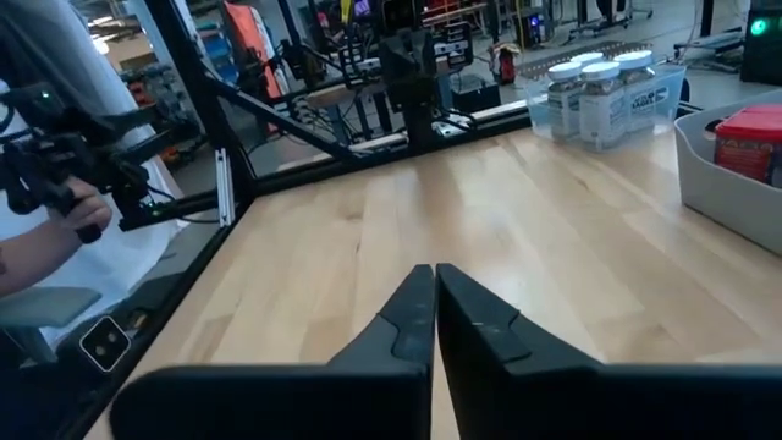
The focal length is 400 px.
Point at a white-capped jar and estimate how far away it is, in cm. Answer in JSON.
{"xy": [566, 86], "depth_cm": 56.8}
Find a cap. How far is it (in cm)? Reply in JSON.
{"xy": [601, 71], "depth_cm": 50.8}
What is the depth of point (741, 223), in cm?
33.0
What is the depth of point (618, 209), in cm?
42.4
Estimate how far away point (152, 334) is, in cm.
43.4
